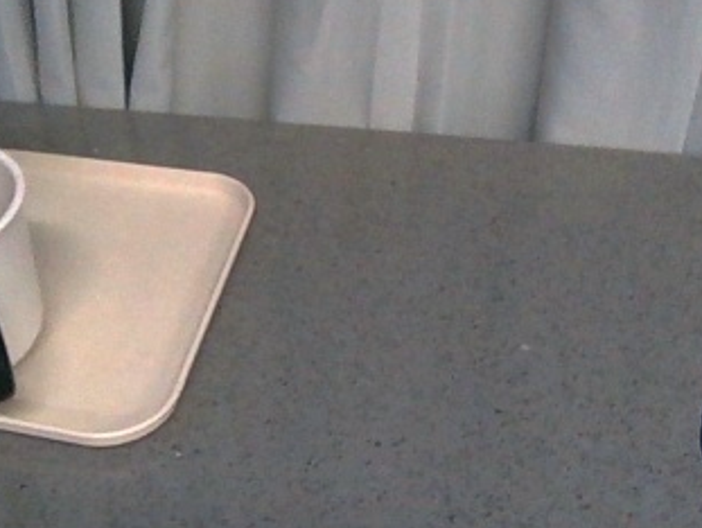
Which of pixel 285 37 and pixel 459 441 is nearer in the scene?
pixel 459 441

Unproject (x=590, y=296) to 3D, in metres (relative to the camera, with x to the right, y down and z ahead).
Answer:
(0.129, 0.017, 0.510)

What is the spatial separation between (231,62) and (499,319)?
0.951 ft

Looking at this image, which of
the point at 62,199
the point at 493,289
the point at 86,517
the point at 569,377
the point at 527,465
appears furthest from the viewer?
the point at 62,199

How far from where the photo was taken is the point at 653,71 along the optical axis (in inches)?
23.02

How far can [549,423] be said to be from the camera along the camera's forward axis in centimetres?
43.1

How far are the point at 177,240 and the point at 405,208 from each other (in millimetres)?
145

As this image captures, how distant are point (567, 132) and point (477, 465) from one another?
30.3 centimetres

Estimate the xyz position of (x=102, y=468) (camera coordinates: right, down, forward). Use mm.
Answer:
(-109, 89, 391)

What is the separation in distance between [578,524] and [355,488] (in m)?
0.092

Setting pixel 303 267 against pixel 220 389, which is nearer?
pixel 220 389

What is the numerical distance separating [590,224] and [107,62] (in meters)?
0.356

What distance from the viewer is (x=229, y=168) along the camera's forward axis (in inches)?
23.81

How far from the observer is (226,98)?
2.185 ft

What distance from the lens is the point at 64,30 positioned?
627 mm

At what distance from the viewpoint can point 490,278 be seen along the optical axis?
51.8 cm

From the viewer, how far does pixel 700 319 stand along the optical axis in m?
0.499

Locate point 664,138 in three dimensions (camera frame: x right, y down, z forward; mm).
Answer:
(209, -85, 621)

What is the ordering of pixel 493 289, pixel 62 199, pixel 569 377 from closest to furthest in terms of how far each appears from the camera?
1. pixel 569 377
2. pixel 493 289
3. pixel 62 199

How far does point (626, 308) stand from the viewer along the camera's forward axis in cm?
50.2

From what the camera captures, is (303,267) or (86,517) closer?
(86,517)

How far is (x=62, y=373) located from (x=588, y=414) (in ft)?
0.823

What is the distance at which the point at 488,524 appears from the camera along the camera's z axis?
383 mm
